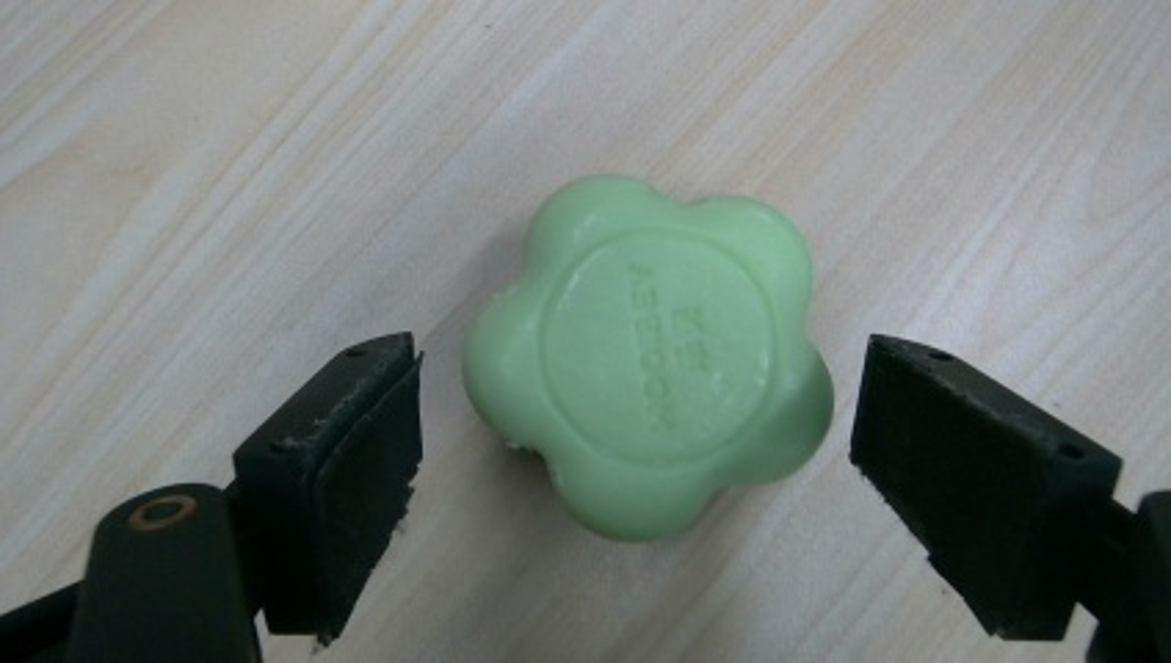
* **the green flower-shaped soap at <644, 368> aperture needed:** 5.8 centimeters
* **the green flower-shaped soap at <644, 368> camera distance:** 9.7 centimeters
